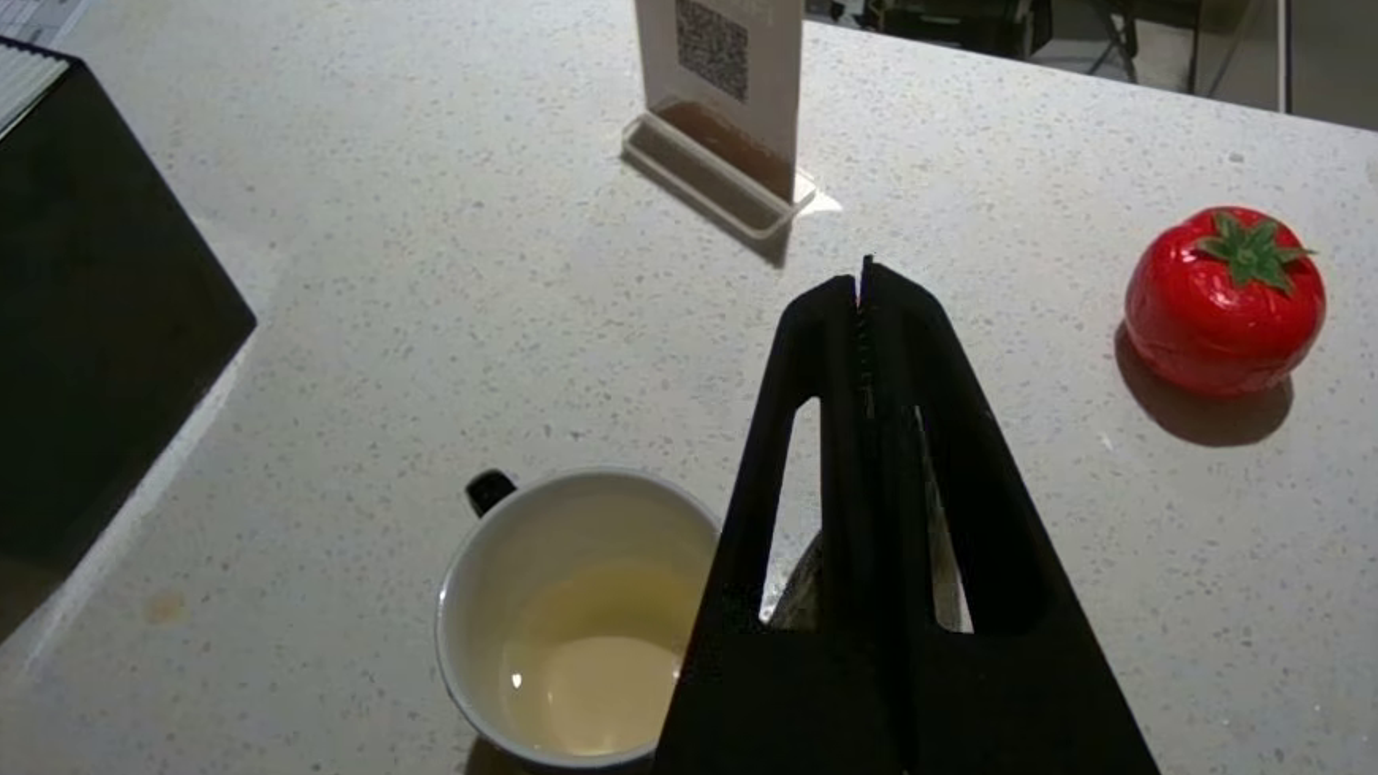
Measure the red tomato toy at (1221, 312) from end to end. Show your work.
Physical size ≈ 7.9 cm
Edge pixels: (1184, 387), (1269, 217)
Size in the image = √((1269 − 1184)² + (387 − 217)²) = 190 px
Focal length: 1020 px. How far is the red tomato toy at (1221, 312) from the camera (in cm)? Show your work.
Distance from the camera = focal length × physical size ÷ size in the image = 1020 × 7.9 ÷ 190 = 42.4 cm
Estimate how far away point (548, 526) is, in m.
0.331
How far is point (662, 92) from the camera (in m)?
0.510
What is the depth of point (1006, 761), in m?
0.071
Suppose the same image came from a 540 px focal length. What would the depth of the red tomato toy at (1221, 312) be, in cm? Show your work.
Distance from the camera = focal length × physical size ÷ size in the image = 540 × 7.9 ÷ 190 = 22.5 cm
